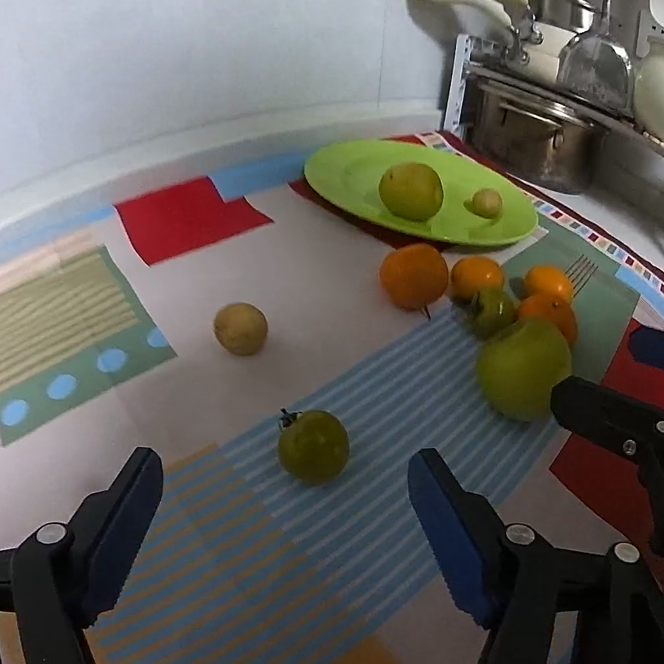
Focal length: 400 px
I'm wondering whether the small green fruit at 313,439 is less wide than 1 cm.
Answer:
nope
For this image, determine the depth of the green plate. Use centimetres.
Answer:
35.5 cm
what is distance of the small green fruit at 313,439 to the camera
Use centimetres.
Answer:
14.9 cm
